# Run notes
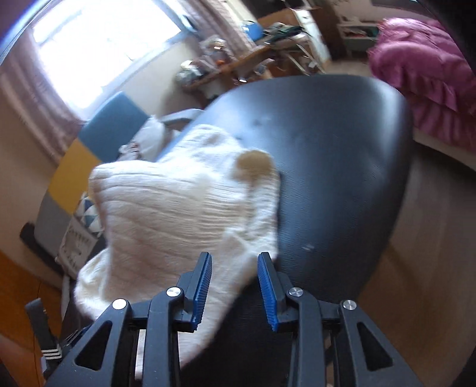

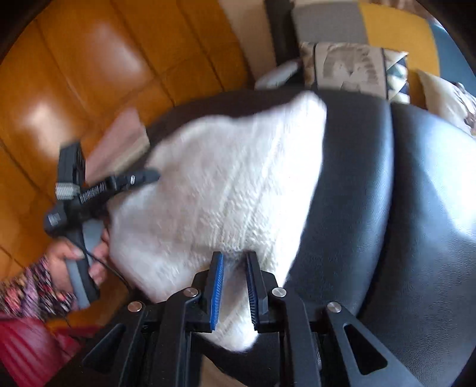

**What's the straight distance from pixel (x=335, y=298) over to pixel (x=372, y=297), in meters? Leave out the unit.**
0.041

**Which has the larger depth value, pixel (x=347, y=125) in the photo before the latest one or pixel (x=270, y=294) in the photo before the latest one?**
pixel (x=347, y=125) in the photo before the latest one

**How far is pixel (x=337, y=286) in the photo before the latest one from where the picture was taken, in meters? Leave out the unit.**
0.120

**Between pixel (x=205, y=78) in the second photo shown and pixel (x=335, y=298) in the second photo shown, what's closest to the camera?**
pixel (x=335, y=298) in the second photo shown

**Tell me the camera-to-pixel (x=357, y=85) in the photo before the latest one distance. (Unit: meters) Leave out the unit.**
0.223

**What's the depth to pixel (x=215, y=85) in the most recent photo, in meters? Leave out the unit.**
0.990

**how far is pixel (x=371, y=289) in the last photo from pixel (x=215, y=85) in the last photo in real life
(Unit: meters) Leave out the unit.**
1.243

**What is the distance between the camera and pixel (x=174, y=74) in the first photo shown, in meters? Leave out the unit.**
1.097

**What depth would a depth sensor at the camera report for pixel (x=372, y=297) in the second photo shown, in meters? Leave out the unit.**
0.123

